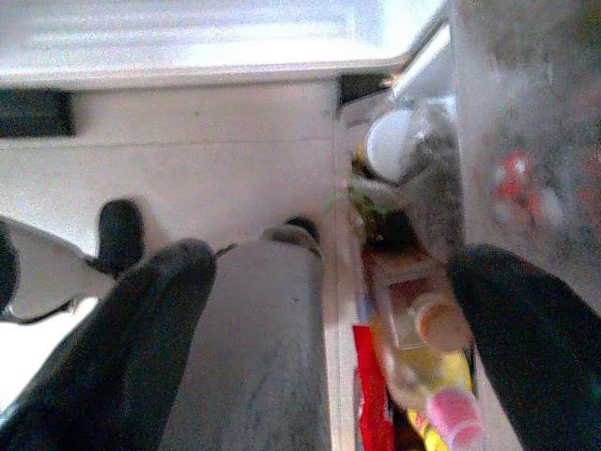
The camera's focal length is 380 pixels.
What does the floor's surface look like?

The floor is pale with thin straight lines between its tiles.

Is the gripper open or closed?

Open

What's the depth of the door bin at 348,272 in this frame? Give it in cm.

62.2

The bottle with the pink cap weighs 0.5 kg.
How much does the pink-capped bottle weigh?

0.5 kg

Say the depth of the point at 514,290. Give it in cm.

7.5

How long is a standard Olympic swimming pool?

An Olympic swimming pool is 50 meters long.

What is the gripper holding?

The gripper doesn't appear to be holding anything.

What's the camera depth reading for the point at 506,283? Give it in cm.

7.8

